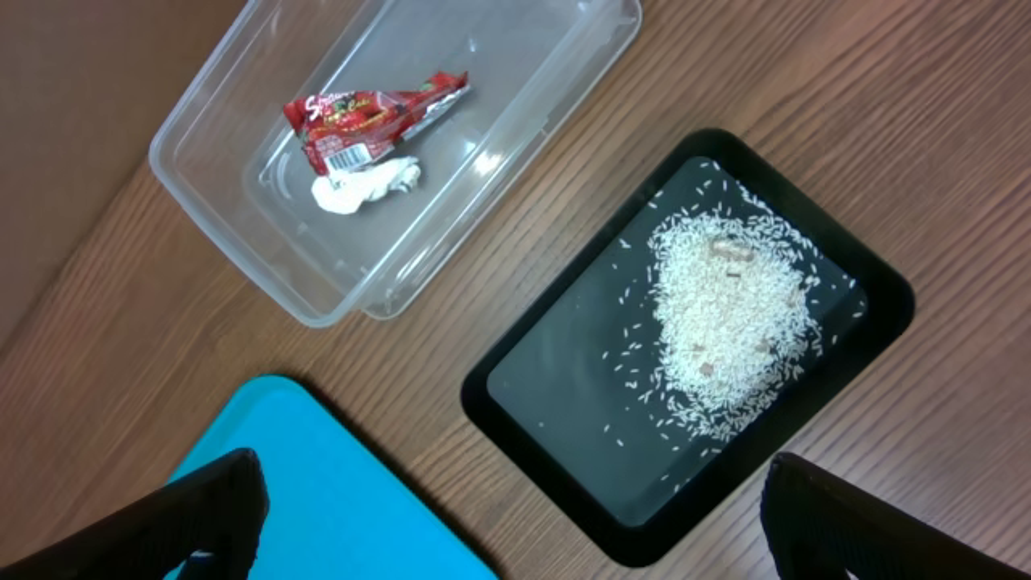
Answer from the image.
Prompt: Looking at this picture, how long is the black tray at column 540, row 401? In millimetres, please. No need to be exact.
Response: 294 millimetres

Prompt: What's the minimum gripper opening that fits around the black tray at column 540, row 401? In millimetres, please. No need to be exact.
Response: 203 millimetres

